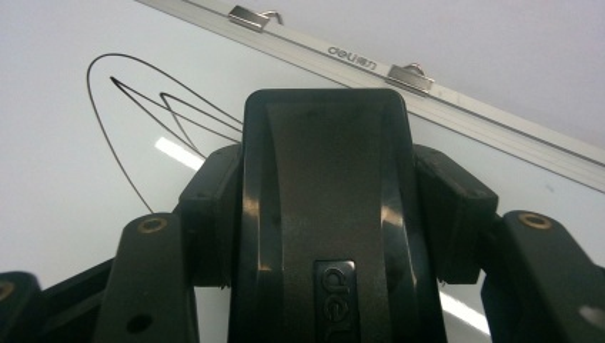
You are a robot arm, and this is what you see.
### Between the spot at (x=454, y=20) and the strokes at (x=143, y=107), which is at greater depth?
the spot at (x=454, y=20)

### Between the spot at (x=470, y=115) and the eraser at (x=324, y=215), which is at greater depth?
the spot at (x=470, y=115)

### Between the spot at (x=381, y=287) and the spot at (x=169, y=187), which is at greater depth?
the spot at (x=169, y=187)

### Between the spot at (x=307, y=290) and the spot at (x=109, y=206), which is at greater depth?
the spot at (x=109, y=206)

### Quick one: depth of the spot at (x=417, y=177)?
approx. 8.6 cm

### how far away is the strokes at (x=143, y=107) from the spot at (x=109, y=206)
approx. 4.3 cm

